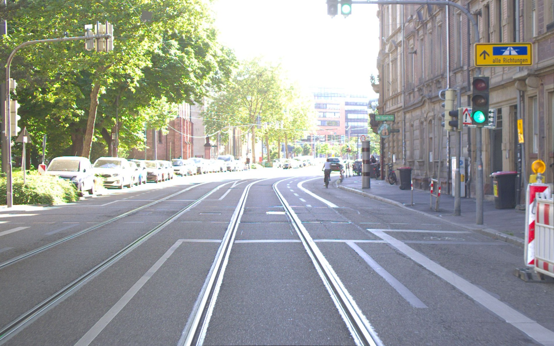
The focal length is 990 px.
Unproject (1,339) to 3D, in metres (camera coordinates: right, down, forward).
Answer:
(-2.32, 1.44, 8.40)

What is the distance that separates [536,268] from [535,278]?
298mm

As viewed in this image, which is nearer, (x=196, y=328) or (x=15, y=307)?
(x=196, y=328)

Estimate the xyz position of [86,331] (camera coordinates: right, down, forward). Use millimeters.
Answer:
(-1655, 1409, 8658)

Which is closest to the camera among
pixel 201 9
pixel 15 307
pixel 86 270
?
pixel 15 307

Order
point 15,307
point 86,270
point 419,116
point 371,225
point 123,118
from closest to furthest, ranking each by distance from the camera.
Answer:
point 15,307
point 86,270
point 371,225
point 419,116
point 123,118

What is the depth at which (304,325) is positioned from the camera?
9056mm

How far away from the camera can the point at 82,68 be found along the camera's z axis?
47634 mm

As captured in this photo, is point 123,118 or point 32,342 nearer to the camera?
point 32,342

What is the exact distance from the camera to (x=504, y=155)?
33016 millimetres

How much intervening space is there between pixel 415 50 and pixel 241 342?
4409cm

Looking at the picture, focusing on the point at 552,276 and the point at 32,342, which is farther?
the point at 552,276

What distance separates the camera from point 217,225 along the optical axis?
862 inches

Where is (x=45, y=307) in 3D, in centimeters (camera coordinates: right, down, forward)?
(-236, 140, 1015)

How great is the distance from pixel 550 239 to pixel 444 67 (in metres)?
30.7

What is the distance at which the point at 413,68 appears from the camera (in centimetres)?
5119

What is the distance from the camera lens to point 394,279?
12344 mm

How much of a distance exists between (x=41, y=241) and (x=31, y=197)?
15.1 metres

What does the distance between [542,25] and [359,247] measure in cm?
1344

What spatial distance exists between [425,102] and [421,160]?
365 cm

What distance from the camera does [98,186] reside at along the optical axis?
1644 inches

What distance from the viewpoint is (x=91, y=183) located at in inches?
1585

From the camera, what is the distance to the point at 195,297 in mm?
10922
